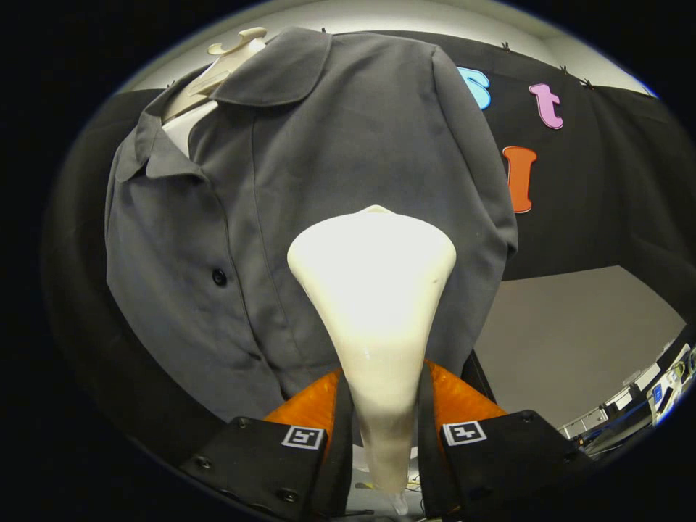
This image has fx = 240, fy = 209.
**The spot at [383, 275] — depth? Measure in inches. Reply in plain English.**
About 4.7 in.

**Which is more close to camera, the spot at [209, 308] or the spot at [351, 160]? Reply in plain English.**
The closer one is the spot at [351, 160].

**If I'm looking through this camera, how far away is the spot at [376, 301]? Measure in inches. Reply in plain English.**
Roughly 4.6 in from the viewpoint.

